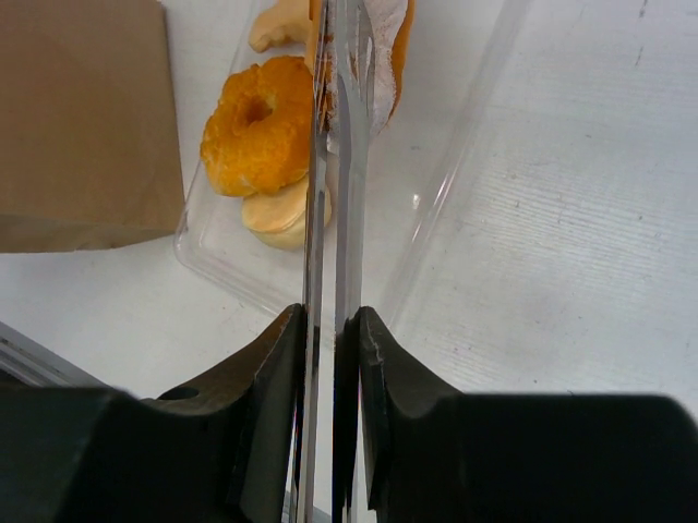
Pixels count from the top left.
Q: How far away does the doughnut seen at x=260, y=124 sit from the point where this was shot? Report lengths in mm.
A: About 340 mm.
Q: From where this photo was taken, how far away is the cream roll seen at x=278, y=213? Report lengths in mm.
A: About 340 mm.
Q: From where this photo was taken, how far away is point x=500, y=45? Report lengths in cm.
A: About 33.2 cm.
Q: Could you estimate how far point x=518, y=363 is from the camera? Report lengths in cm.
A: About 32.9 cm.
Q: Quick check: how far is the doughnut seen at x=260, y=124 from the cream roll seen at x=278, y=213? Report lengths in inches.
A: About 2.9 in.
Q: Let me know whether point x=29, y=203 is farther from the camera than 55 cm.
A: No.
